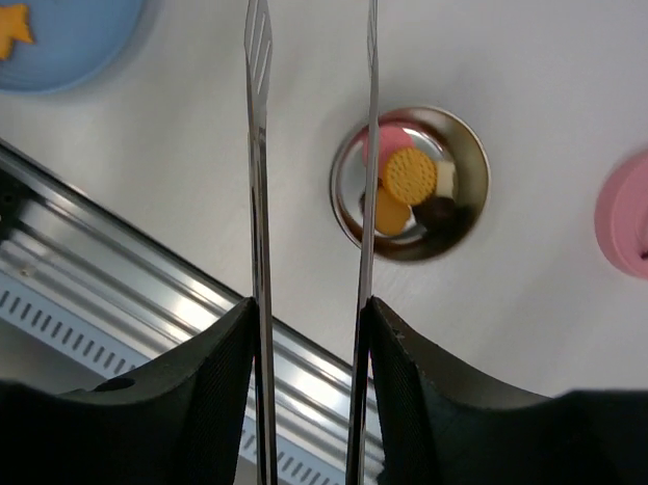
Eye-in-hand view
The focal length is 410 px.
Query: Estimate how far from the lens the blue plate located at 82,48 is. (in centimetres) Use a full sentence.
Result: Seen from the camera, the blue plate located at 82,48 lies at a depth of 32.9 centimetres.
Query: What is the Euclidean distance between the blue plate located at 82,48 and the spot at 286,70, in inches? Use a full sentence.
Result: The real-world distance between the blue plate located at 82,48 and the spot at 286,70 is approximately 6.6 inches.
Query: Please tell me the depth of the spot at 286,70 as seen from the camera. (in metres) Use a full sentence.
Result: Relative to the camera, the spot at 286,70 sits at a depth of 0.342 metres.
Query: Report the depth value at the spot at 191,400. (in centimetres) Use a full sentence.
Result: The range from the camera to the spot at 191,400 is 6.8 centimetres.
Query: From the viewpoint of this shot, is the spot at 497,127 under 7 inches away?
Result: no
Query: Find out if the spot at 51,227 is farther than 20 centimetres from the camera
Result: yes
